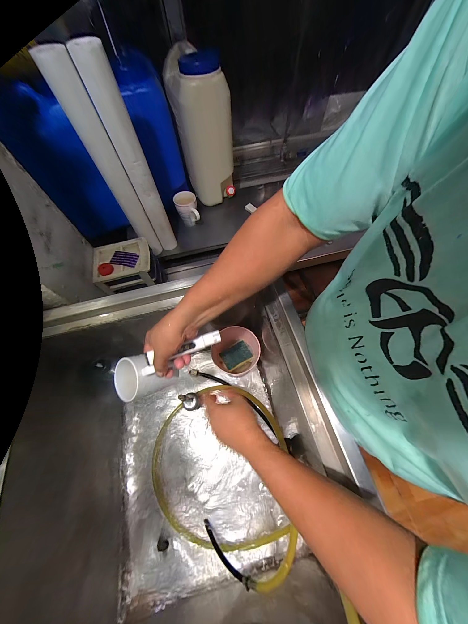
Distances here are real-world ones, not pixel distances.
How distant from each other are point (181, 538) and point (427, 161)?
2.898ft

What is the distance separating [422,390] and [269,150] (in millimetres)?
1254

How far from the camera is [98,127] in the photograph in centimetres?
45.2

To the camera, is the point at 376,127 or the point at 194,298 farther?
the point at 194,298

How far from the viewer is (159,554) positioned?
54.6cm

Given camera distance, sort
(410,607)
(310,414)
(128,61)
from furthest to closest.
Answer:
(128,61) > (310,414) > (410,607)

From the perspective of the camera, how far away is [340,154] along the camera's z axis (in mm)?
193

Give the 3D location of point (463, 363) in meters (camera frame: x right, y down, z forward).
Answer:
(0.166, 0.037, 0.147)

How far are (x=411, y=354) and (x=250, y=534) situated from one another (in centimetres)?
67.6

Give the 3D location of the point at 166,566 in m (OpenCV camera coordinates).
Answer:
(-0.177, 0.666, 0.532)

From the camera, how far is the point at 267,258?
0.282 metres

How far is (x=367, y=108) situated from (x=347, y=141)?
25 millimetres

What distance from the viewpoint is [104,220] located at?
74.4 cm

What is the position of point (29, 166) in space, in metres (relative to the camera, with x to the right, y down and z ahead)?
(-0.591, -0.420, 0.587)

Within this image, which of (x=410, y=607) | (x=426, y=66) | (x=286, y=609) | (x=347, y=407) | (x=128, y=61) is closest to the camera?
(x=426, y=66)

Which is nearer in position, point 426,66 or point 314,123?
point 426,66

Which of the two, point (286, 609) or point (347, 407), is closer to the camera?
point (347, 407)

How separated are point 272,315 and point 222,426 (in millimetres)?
235

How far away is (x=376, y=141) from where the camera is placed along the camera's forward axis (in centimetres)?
16.9

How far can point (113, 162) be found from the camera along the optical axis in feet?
1.683

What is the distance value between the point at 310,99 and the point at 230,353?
66.91 inches

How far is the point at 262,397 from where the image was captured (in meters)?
0.709

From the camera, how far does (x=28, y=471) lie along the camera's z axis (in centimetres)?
58.0
